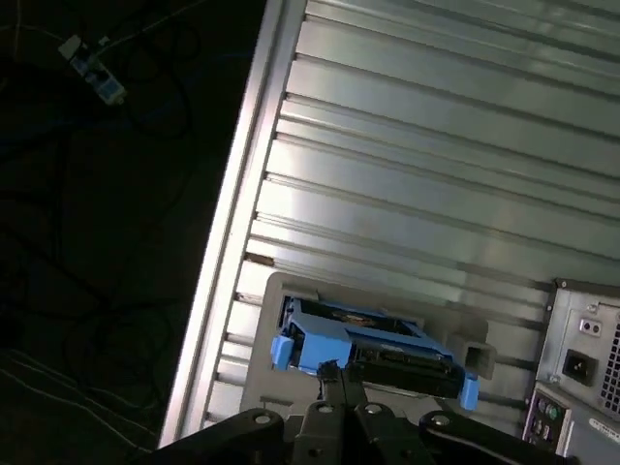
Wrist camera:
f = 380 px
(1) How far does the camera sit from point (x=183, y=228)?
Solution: 46.2 in
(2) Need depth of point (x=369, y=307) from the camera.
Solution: 14.3 in
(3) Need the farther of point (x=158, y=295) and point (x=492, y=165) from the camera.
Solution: point (x=158, y=295)
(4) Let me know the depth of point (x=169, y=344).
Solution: 46.4 in
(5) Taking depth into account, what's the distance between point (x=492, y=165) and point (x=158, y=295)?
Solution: 41.6 in
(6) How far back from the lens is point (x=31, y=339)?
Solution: 45.9 in
